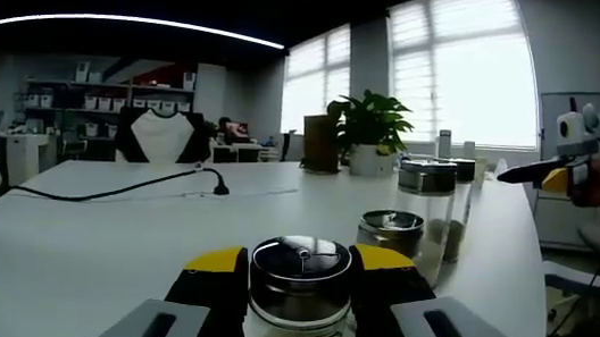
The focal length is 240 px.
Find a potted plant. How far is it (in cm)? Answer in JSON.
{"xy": [369, 123], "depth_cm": 96.5}
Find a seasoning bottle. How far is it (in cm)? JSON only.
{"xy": [299, 272], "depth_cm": 7.9}
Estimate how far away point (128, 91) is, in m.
3.870
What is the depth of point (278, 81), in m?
4.776
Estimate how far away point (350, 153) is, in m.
1.006
